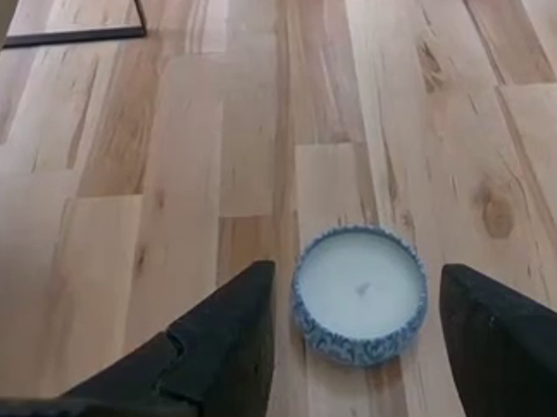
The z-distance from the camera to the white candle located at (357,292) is 10.1 in.
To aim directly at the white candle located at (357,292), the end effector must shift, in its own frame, down.
